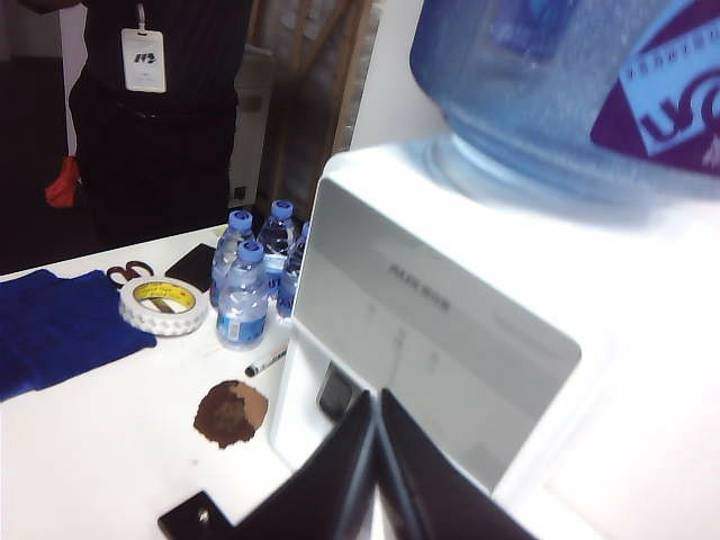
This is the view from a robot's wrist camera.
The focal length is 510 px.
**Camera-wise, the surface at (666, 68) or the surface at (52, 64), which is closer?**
surface at (666, 68)

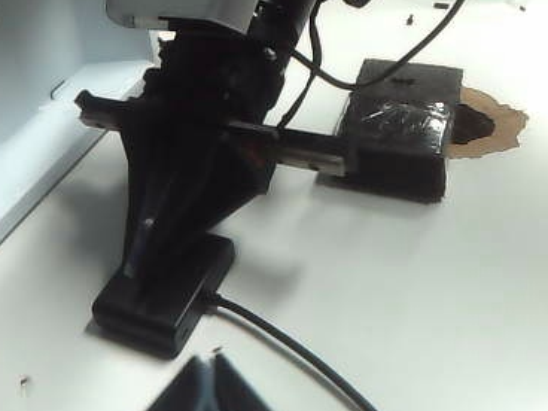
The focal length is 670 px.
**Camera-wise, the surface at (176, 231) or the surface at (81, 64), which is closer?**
surface at (176, 231)

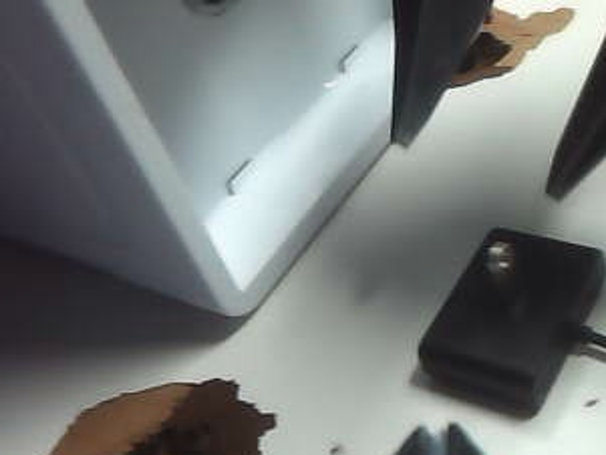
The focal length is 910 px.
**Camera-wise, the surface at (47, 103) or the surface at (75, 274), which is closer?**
surface at (47, 103)

